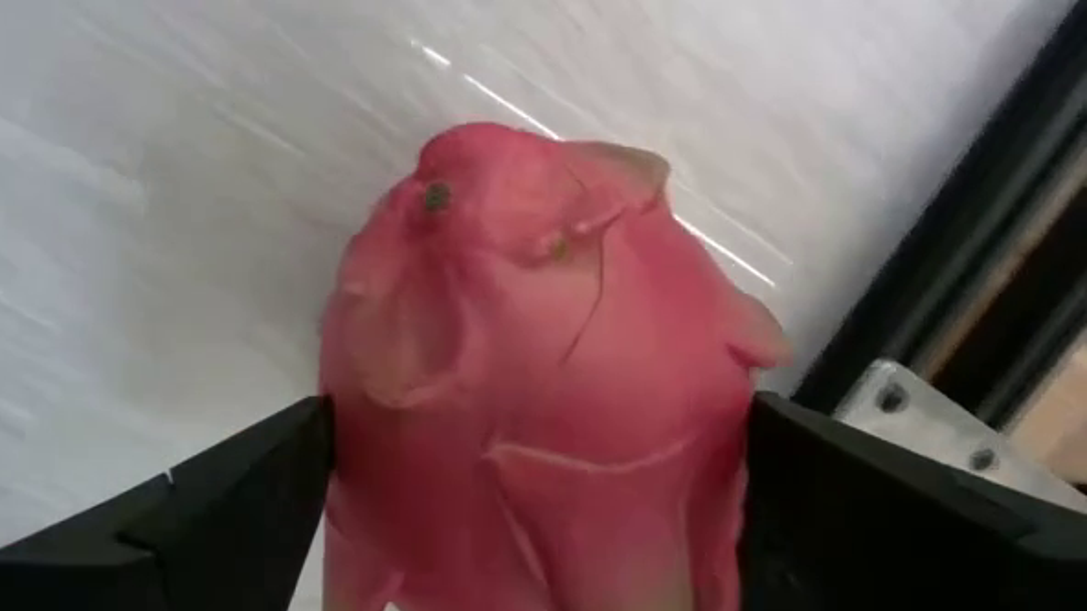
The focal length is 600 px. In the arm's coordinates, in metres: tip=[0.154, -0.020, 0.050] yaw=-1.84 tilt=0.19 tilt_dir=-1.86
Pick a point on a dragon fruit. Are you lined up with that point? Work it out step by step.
Dragon fruit: pixel (527, 393)
Going straight down, the gripper lands at: (552, 427)
Gap right in the image ≈ -0.010 m
Gap up in the image ≈ 0.017 m
Image right, in the arm's axes = (cos(yaw), sin(yaw)) = (cos(-1.84), sin(-1.84)) = (-0.266, -0.964)
Image up, in the arm's axes = (-sin(yaw), cos(yaw)) = (0.964, -0.266)
Move = gap right × image right + gap up × image up = -0.010 × (-0.266, -0.964) + 0.017 × (0.964, -0.266) = (0.019, 0.005) m
Goal = tip + move = (0.154, -0.020) + (0.019, 0.005) = (0.173, -0.015) m
Distance to move = √(0.019² + 0.005²) = 0.01965 m
Lined up (within 0.02 m)? 0.01965 < 0.02, so yes
